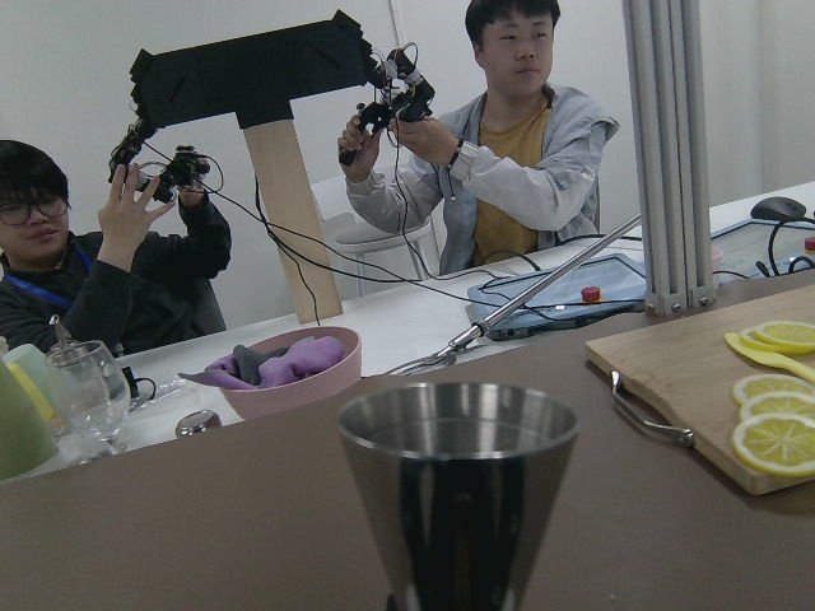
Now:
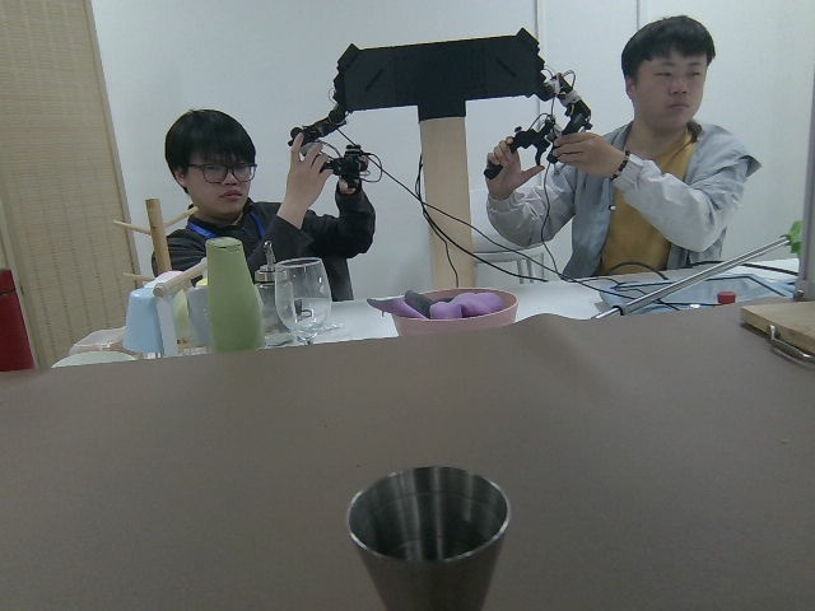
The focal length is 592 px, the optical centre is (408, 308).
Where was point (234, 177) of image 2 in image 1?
[42, 214]
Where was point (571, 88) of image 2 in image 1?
[412, 66]
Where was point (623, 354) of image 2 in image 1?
hidden
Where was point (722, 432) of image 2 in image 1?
[542, 588]
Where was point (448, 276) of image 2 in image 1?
[306, 299]
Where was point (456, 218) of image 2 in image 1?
[303, 235]
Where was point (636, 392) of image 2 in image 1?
hidden
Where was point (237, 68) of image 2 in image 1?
[58, 71]
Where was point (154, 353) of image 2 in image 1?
out of view
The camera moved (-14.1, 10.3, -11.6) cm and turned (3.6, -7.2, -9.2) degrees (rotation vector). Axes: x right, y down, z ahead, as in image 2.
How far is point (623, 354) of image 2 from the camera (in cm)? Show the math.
In image 1: hidden, so can't triangulate
Estimated depth: about 60.6 cm
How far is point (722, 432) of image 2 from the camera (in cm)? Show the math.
In image 1: (542, 588)
Lens distortion: small
With the camera's turn undone = (542, 588) rotated by (-3.6, 7.2, 9.2) degrees = (575, 671)
Shift in y = 671 - 432 = 239 px
Pixels from centre = 671 - 308 = 363 px
Depth = (focal length * move down - pixels from centre * move ahead) / shift = (592 * 10.3 - 363 * (-11.6)) / 239 = (6097.6 - (-4210.8)) / 239 = 10308.4 / 239 = 43.1 cm
